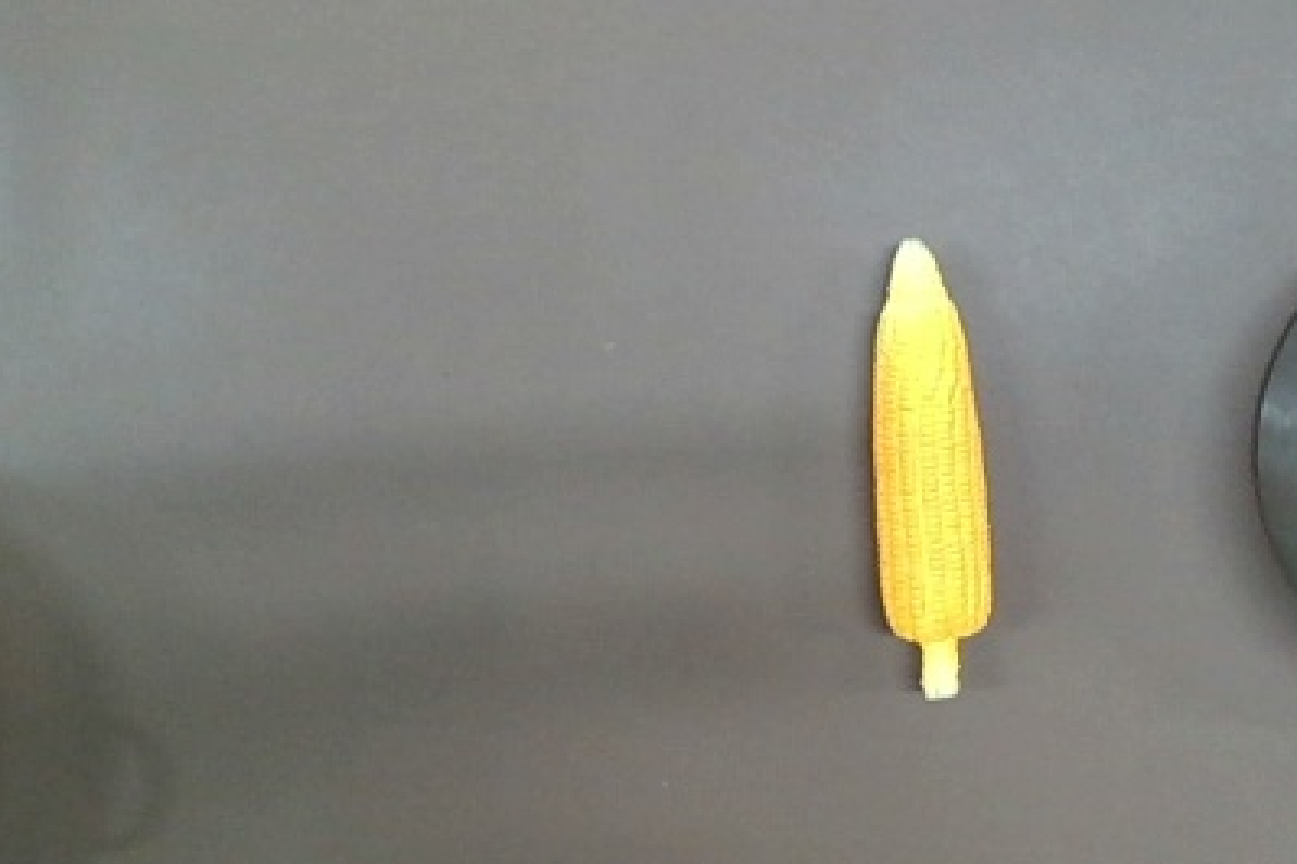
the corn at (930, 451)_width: 0.05 meters
